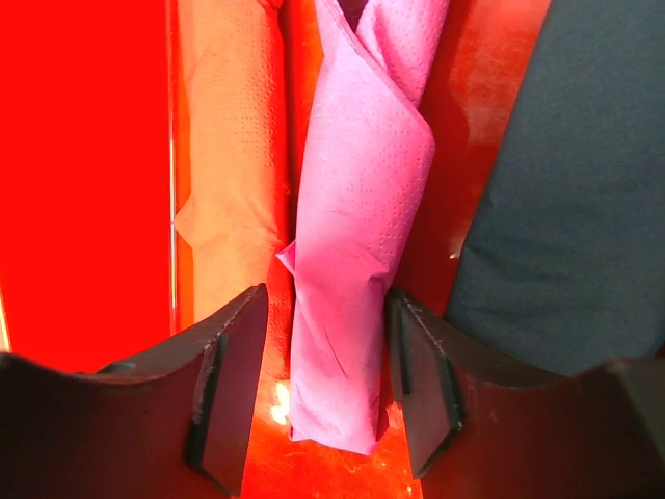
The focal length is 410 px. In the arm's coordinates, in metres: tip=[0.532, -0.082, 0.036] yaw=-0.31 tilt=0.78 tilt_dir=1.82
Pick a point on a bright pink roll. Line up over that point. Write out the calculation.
Bright pink roll: pixel (370, 142)
Spot straight below the gripper: (326, 298)
Error right in the picture ≈ 0.022 m
Error up in the picture ≈ 0.054 m
Picture right, in the arm's axes = (cos(yaw), sin(yaw)) = (cos(-0.31), sin(-0.31)) = (0.952, -0.305)
Picture up, in the arm's axes = (-sin(yaw), cos(yaw)) = (0.305, 0.952)
Move = error right × picture right + error up × picture up = 0.022 × (0.952, -0.305) + 0.054 × (0.305, 0.952) = (0.037, 0.045) m
Goal = tip + move = (0.532, -0.082) + (0.037, 0.045) = (0.569, -0.037) m
Distance to move = √(0.037² + 0.045²) = 0.058 m
Lined up before moving (within 0.02 m)? 0.058 ≥ 0.02, so no
